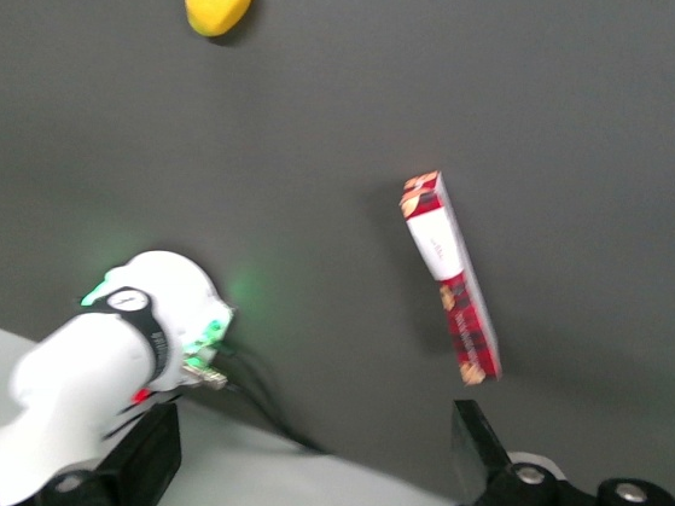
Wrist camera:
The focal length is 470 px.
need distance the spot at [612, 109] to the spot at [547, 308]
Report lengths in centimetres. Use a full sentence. The segment joining the spot at [612, 109] and the spot at [547, 308] has a length of 25 cm.
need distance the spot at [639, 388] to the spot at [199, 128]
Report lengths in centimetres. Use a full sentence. The segment joining the spot at [639, 388] and the spot at [199, 128] has a length of 66 cm.
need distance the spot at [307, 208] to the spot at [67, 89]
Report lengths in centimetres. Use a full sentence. The segment joining the spot at [307, 208] and the spot at [67, 89] has a length of 34 cm.
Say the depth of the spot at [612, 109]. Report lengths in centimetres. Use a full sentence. Measured from the camera, the spot at [612, 109] is 49 cm away.
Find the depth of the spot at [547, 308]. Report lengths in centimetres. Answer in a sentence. The distance between the camera and the spot at [547, 308] comes out to 59 cm.
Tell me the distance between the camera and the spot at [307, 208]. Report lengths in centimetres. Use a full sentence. The z-distance from the camera to the spot at [307, 208] is 60 cm.
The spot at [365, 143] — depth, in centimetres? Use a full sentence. Measured from the camera, the spot at [365, 143] is 55 cm away.
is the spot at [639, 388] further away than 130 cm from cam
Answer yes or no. No.
